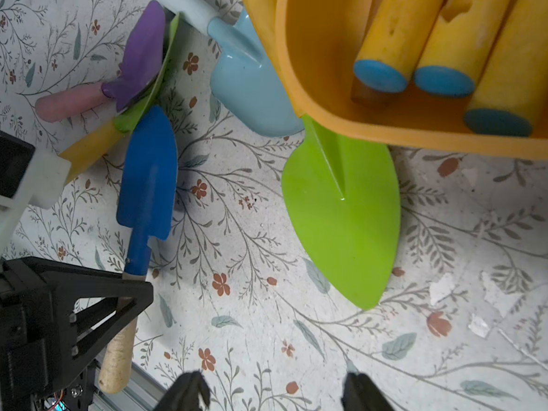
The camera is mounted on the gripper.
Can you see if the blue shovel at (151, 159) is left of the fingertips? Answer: yes
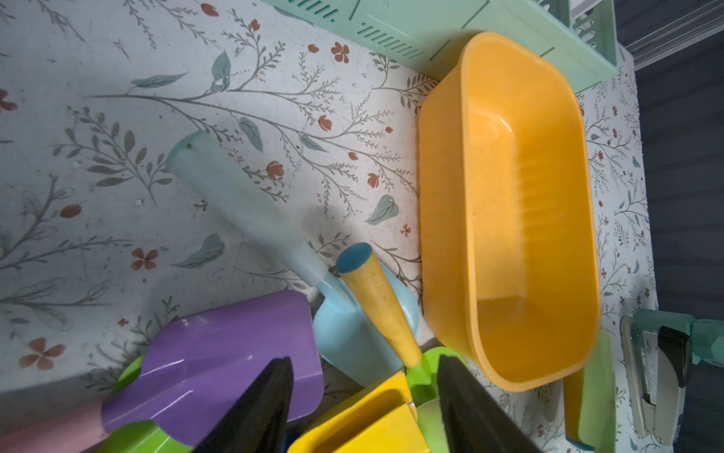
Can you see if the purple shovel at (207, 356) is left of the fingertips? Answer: yes
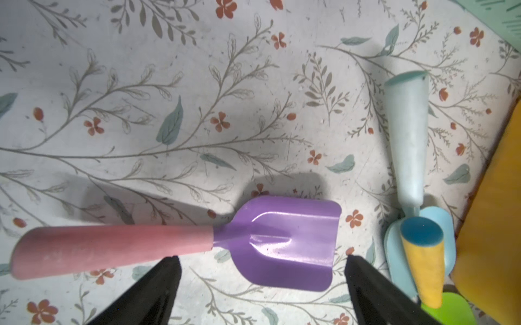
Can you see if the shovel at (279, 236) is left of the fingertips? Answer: no
